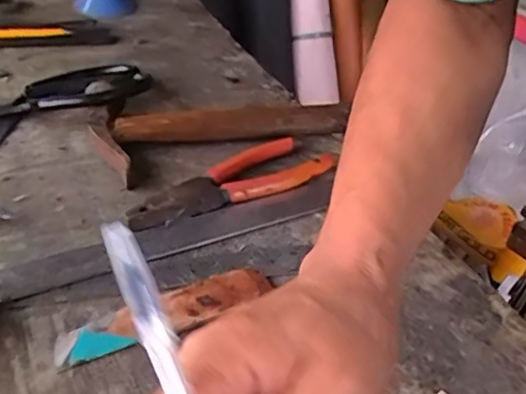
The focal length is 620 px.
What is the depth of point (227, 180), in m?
0.444
